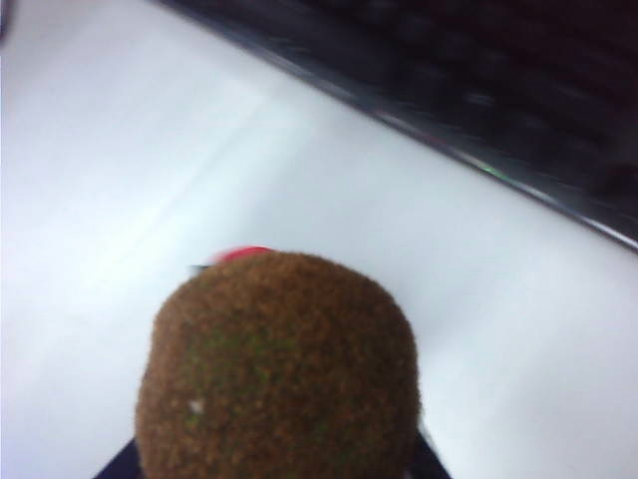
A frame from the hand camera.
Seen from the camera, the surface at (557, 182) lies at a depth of 198 millimeters.
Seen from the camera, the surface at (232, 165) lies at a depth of 247 millimeters.
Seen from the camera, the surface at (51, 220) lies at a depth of 251 millimeters.
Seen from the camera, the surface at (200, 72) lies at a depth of 257 millimeters.
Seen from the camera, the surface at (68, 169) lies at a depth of 255 millimeters.
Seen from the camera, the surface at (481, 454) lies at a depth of 213 millimeters.
